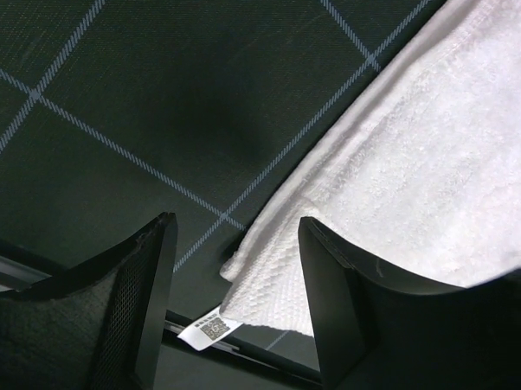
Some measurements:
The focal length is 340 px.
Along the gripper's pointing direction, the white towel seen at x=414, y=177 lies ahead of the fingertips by 1.9 in.
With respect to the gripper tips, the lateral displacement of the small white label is 0.7 in left.
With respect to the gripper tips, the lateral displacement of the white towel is 4.1 in right.
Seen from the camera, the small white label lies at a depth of 8.7 in.
